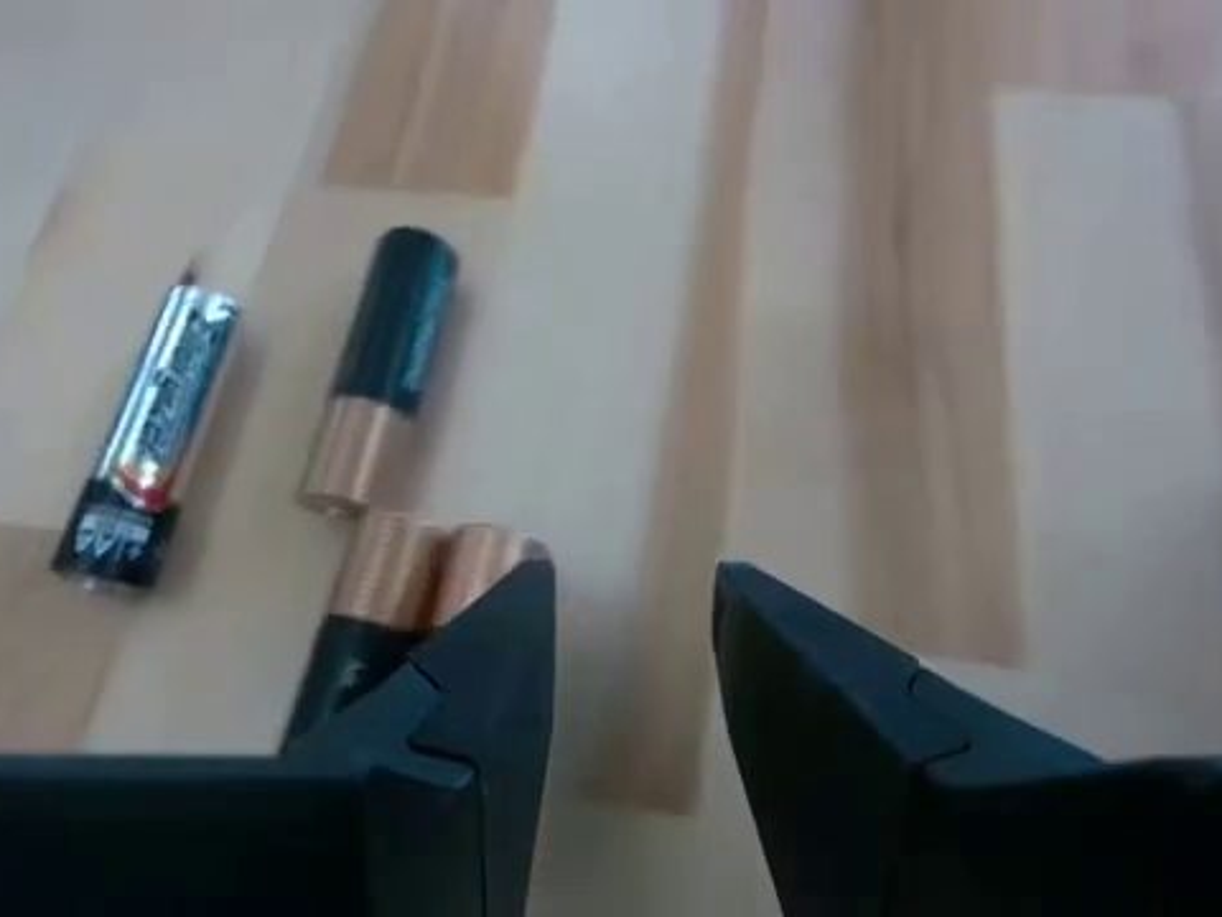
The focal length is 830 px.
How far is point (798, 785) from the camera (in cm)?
7.9
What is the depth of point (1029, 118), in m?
0.152
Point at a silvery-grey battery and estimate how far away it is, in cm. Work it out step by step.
Pixel: (126, 513)
Edges: (98, 584), (219, 294)
Size in the image = √((219 - 98)² + (584 - 294)²) = 314 px
True size ≈ 4.9 cm
Distance from the camera = focal length · true size / size in the image = 830 · 4.9 / 314 = 13.0 cm
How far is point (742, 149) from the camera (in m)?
0.153
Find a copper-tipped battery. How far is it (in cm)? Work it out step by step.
Pixel: (385, 365)
Edges: (339, 361), (425, 386)
Size in the image = √((425 - 339)² + (386 - 361)²) = 90 px
True size ≈ 1.4 cm
Distance from the camera = focal length · true size / size in the image = 830 · 1.4 / 90 = 12.9 cm
